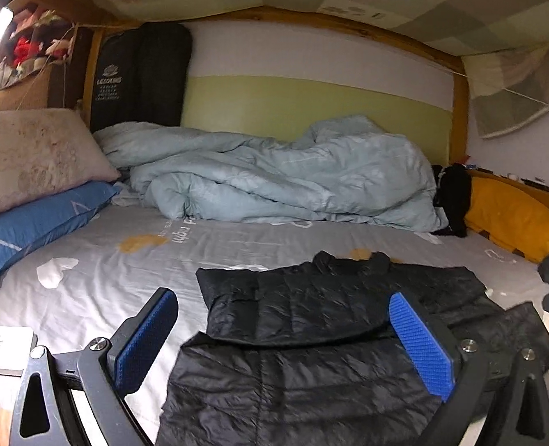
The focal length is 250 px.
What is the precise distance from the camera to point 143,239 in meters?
0.589

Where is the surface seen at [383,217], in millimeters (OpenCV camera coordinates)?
(372, -17, 808)

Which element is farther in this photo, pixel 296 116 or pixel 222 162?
pixel 296 116

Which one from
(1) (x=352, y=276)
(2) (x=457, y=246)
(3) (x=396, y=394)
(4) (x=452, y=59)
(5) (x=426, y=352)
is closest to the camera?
(5) (x=426, y=352)

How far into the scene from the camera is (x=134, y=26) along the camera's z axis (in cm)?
77.8

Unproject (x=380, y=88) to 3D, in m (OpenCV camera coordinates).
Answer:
(0.512, -0.656, 1.030)

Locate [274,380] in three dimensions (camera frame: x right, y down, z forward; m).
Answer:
(-0.001, 0.157, 0.217)

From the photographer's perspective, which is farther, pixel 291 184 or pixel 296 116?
pixel 296 116

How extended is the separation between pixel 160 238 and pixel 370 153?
70.6 centimetres

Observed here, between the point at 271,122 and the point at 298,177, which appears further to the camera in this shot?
the point at 271,122

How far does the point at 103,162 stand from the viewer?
0.752 metres

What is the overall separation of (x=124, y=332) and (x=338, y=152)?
858 mm

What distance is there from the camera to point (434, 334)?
0.069 metres

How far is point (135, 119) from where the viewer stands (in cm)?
96.6

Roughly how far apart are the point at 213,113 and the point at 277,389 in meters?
1.094

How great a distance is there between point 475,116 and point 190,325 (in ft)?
4.757

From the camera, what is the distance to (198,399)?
0.599 feet

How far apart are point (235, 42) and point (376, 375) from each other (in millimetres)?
1250

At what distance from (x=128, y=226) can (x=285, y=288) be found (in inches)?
20.74

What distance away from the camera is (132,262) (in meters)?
0.480

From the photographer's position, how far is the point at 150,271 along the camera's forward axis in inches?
18.01

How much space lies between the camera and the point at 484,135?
86.3 centimetres

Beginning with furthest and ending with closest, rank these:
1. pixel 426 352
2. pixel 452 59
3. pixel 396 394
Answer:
pixel 452 59
pixel 396 394
pixel 426 352
